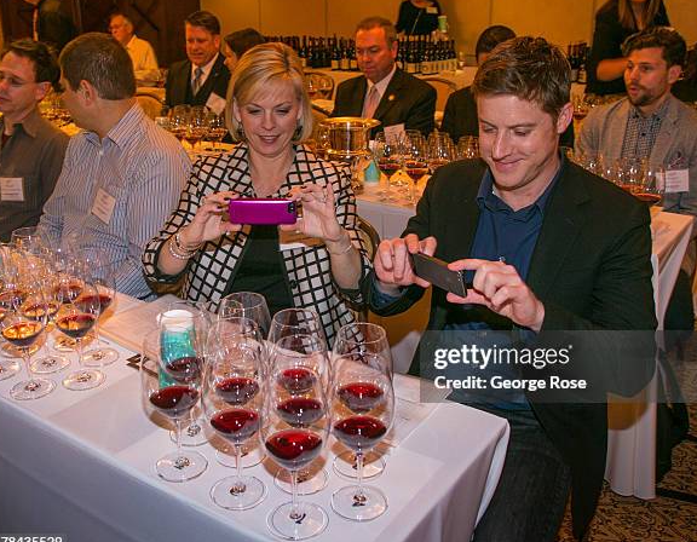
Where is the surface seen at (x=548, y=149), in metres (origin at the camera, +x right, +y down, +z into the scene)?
(0.51, -0.31, 1.80)

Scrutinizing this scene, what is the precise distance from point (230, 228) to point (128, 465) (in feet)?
2.93

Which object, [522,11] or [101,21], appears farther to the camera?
[101,21]

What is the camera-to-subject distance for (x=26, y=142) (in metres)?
3.48

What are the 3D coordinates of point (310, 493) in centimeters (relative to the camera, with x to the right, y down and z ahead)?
(-7, 40, 128)

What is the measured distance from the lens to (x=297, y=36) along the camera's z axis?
1037 cm

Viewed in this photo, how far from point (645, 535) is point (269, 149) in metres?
1.91

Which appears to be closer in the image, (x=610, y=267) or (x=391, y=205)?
(x=610, y=267)

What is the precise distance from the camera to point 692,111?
3.68 metres

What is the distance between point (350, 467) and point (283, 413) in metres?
0.20

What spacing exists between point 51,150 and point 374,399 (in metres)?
2.78

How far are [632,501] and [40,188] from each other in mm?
3015

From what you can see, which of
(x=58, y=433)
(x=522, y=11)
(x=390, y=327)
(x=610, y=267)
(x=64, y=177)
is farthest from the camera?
(x=522, y=11)

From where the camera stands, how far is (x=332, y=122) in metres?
3.93

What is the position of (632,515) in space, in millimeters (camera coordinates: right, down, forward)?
(1051, 908, 2588)

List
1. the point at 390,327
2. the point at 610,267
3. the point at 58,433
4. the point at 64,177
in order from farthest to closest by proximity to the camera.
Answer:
the point at 390,327 > the point at 64,177 > the point at 610,267 > the point at 58,433

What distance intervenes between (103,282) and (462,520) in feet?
3.51

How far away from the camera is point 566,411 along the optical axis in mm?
1791

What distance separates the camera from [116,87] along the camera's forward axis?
2.81 meters

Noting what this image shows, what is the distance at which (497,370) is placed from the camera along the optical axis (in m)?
1.97

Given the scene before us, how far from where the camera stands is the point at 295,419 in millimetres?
1233

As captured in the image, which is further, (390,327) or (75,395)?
(390,327)

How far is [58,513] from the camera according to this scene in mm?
1577
